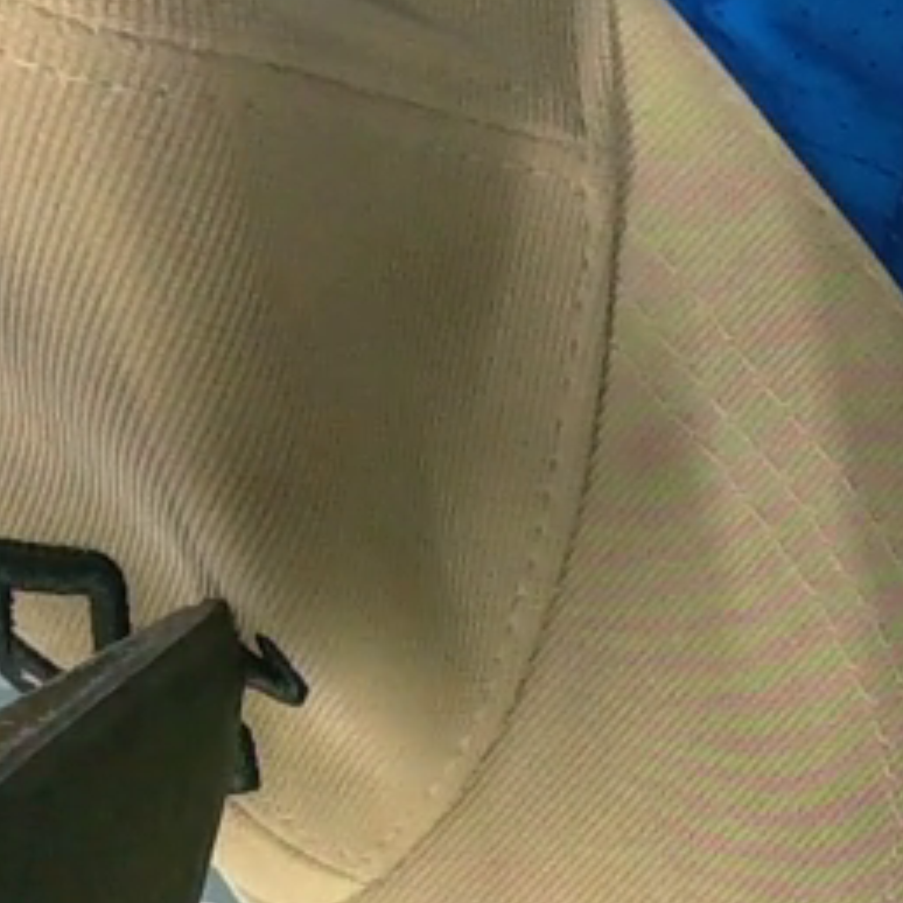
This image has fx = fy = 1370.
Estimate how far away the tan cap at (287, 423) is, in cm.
14.7
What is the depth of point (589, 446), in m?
0.143
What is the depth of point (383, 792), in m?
0.154
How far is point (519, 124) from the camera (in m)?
0.138
